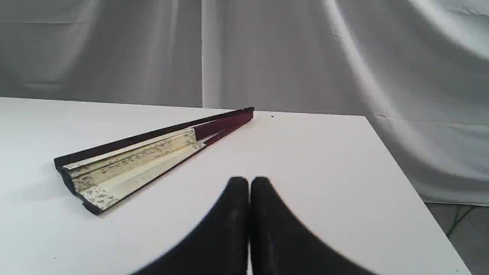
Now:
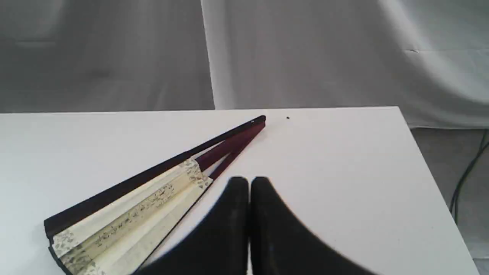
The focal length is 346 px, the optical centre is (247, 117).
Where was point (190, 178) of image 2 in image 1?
[186, 141]
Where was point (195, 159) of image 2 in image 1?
[192, 127]
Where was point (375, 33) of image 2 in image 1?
[351, 98]
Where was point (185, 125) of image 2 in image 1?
[184, 115]
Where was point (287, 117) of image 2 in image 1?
[272, 116]
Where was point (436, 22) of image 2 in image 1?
[403, 93]
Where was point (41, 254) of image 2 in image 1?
[49, 180]
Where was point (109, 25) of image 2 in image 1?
[116, 73]
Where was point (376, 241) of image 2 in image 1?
[342, 186]
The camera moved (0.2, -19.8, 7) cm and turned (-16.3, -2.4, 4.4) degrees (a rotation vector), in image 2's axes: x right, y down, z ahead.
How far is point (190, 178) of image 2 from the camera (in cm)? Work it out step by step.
Same point in image 1: (186, 141)
Lens distortion: small
With the camera's turn undone = (186, 141) rotated by (16.3, 2.4, -4.4) degrees = (198, 46)
Disparity in y = 46 - 178 = -132 px
Pixels from centre = 46 - 117 = -71 px
Depth = (focal length × move down - pixels from centre × move ahead) / disparity = (346 × (-19.8) - (-71) × 7) / (-132) = (-6850.8 - (-497)) / (-132) = -6353.8 / (-132) = 48.1 cm
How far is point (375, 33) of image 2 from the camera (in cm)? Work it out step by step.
Same point in image 1: (351, 98)
Lens distortion: small
With the camera's turn undone = (351, 98) rotated by (16.3, 2.4, -4.4) degrees = (368, -16)
Disparity in y = -16 - 33 = -49 px
Pixels from centre = -16 - 117 = -133 px
Depth = (focal length × move down - pixels from centre × move ahead) / disparity = (346 × (-19.8) - (-133) × 7) / (-49) = (-6850.8 - (-931)) / (-49) = -5919.8 / (-49) = 120.8 cm
